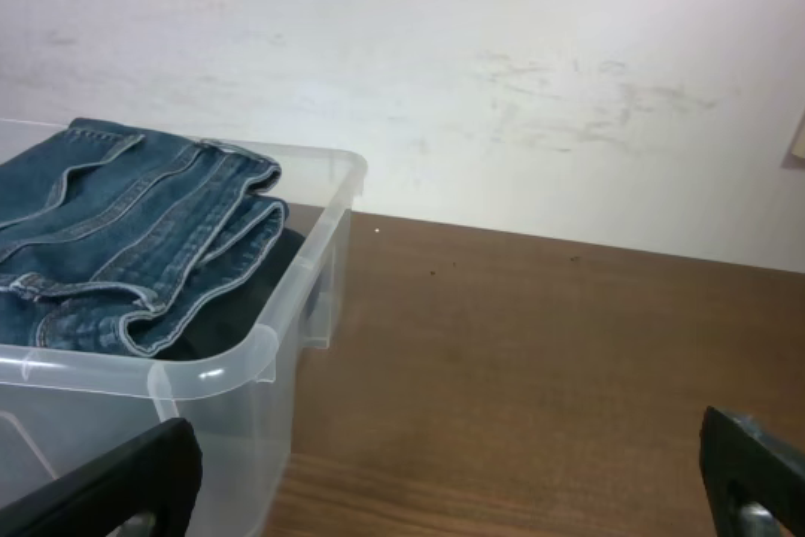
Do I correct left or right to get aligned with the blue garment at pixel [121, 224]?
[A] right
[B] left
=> [B] left
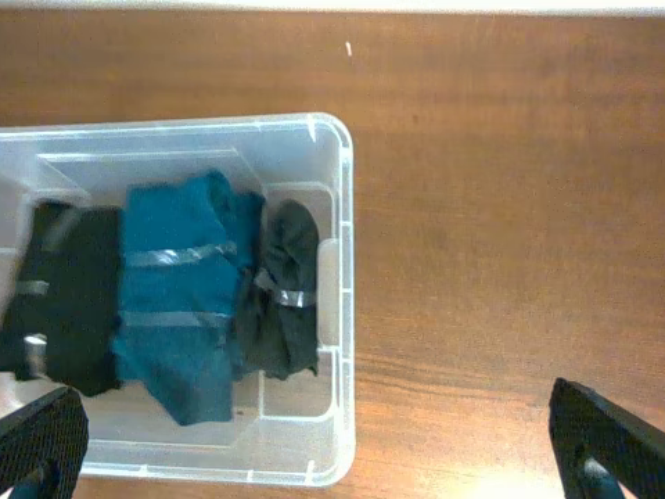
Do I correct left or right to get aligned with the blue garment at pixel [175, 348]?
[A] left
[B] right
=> [A] left
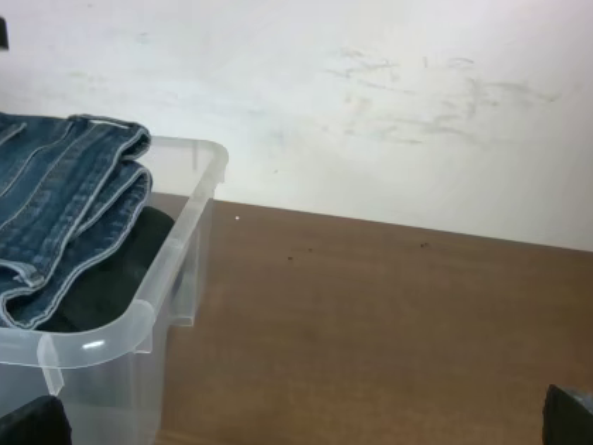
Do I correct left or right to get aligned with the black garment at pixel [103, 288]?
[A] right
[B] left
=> [B] left
